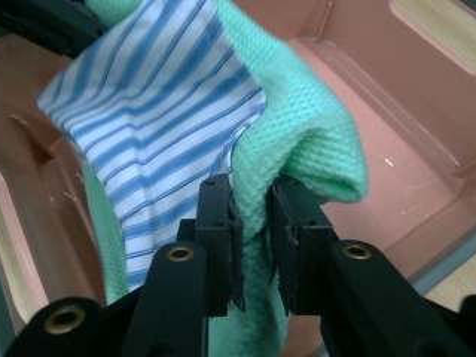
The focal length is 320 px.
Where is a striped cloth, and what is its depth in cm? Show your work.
Location: (153, 101)
Edge pixels: (93, 167), (258, 85)
Size in the image = √((258 − 93)² + (167 − 85)²) = 184 px
True size ≈ 6.3 cm
Distance = focal length × true size / size in the image = 320 × 6.3 / 184 = 11.0 cm
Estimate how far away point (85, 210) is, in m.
0.194
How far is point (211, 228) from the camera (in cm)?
7.5
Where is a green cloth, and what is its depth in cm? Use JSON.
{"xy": [301, 143], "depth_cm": 9.6}
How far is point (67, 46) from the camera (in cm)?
11.0
